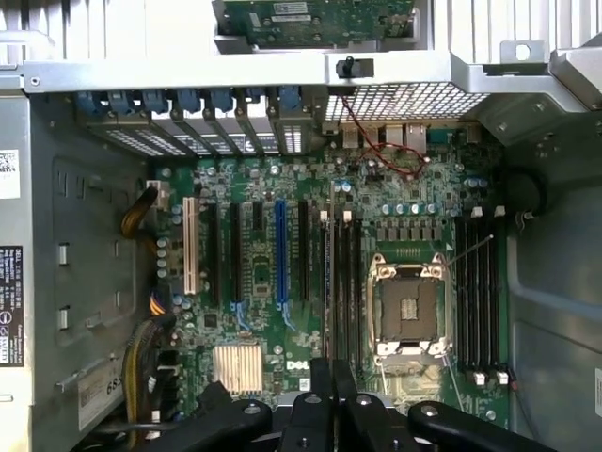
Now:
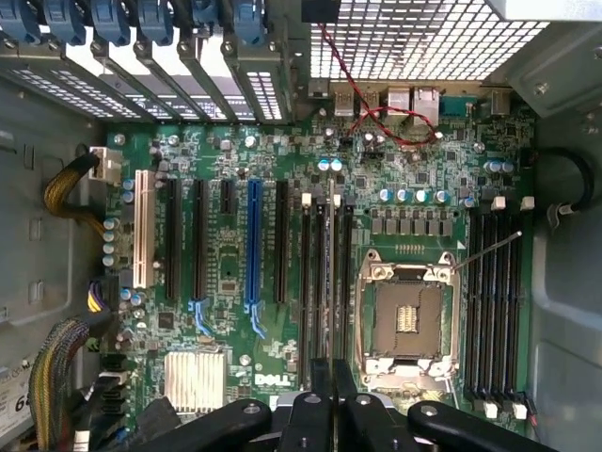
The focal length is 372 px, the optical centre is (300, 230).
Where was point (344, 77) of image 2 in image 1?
[351, 119]
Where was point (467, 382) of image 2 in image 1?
[459, 358]
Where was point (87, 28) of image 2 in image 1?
[168, 101]
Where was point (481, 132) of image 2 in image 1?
[460, 155]
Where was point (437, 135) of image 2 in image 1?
[426, 159]
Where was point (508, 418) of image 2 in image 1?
[494, 386]
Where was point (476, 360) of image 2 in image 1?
[466, 339]
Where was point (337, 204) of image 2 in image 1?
[348, 218]
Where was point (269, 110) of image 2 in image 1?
[292, 146]
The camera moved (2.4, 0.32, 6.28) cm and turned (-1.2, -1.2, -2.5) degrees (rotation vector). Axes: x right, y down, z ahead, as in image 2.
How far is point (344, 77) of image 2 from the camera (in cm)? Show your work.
Match in image 1: (351, 119)
Lens distortion: small
With the camera's turn undone = (351, 119) rotated by (1.2, 1.2, 2.5) degrees = (364, 113)
Parallax in y = 113 - 77 = 36 px
Pixels from centre = 113 - 230 = -117 px
Depth = (focal length * move down - pixels from centre * move ahead) / parallax = (372 * 0.32 - (-117) * 6.28) / 36 = (119.04 - (-734.76)) / 36 = 853.8 / 36 = 23.7 cm
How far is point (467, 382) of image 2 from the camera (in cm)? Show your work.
Match in image 1: (459, 358)
Lens distortion: small
With the camera's turn undone = (459, 358) rotated by (1.2, 1.2, 2.5) degrees = (462, 357)
Parallax in y = 357 - 382 = -25 px
Pixels from centre = 357 - 230 = 127 px
Depth = (focal length * move down - pixels from centre * move ahead) / parallax = (372 * 0.32 - 127 * 6.28) / (-25) = (119.04 - 797.56) / (-25) = -678.52 / (-25) = 27.1 cm
